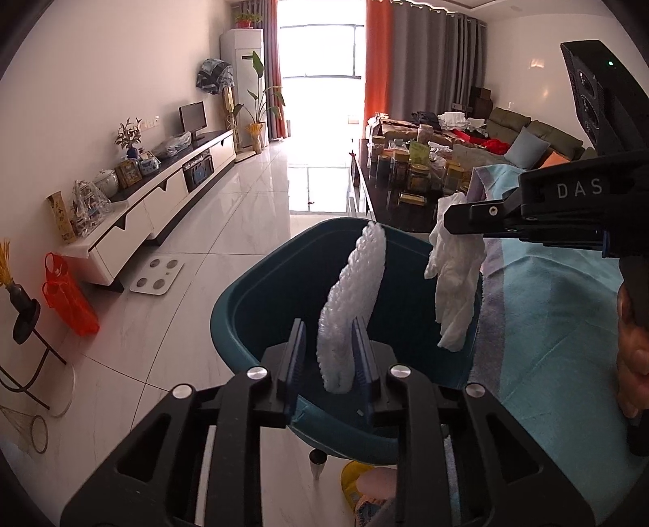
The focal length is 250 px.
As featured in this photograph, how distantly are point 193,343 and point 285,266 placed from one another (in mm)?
810

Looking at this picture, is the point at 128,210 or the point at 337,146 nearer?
the point at 128,210

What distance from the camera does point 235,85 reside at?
7.508 feet

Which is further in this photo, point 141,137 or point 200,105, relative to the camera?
point 200,105

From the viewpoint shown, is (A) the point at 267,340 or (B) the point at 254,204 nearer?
(A) the point at 267,340

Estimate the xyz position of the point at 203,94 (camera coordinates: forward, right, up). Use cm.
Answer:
(203.9, -139.5, 183.5)

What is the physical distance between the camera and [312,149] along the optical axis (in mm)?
2852

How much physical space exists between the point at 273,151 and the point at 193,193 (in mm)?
1467

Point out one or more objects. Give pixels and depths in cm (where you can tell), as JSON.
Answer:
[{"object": "white foam net", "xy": [353, 308]}, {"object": "teal bin", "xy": [243, 320], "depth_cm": 19.1}]

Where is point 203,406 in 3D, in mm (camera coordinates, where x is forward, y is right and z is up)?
(60, -39, -45)

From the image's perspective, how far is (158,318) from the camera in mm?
875

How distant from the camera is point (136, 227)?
3.539 ft

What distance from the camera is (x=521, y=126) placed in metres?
1.677

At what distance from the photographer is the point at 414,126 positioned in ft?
7.364

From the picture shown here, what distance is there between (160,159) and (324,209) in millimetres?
1341

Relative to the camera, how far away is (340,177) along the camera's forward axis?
2121 mm

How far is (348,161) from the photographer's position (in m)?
2.494

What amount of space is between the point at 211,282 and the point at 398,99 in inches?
131.32
